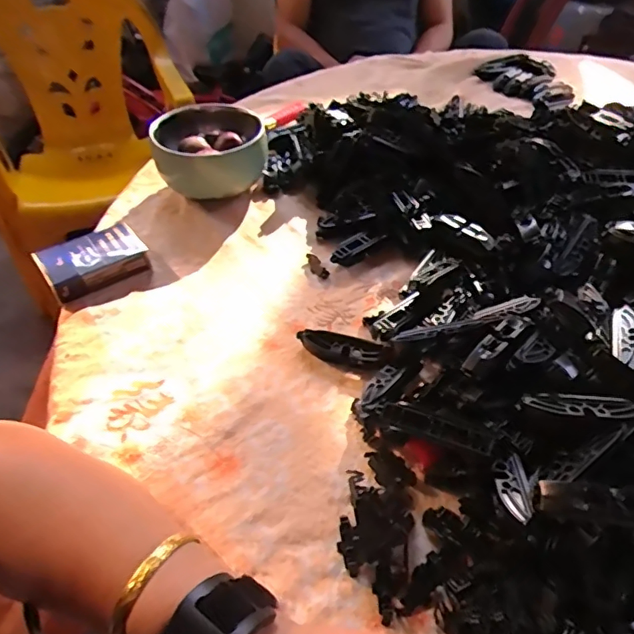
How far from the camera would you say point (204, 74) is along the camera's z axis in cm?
186.7

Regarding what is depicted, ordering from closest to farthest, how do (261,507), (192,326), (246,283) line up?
1. (261,507)
2. (192,326)
3. (246,283)

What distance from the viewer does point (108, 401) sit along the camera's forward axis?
1.252 ft

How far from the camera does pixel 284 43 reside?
1.35 m

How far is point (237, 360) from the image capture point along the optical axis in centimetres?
40.8

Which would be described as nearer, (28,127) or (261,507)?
(261,507)

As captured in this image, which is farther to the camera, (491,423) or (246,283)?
(246,283)

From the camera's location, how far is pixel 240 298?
0.46m

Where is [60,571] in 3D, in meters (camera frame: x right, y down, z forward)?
(-0.128, 0.127, 0.256)

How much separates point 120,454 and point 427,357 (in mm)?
241

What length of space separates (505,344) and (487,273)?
0.13m

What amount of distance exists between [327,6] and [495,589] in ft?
4.57

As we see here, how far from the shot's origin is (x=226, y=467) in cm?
35.0

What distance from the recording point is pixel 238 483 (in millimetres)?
341

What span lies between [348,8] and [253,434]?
1.31 metres

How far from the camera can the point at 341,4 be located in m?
1.31

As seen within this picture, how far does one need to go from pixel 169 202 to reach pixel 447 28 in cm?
119.3

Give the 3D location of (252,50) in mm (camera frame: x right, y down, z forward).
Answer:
(-299, -1243, 2388)

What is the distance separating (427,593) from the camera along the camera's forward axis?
11.58 inches

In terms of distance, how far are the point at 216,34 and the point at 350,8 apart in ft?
2.74

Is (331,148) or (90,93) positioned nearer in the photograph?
(331,148)

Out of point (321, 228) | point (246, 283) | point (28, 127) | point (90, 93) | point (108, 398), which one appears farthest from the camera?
point (28, 127)

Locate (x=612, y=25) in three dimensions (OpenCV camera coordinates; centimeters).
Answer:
(108.6, -107.1, 188.5)
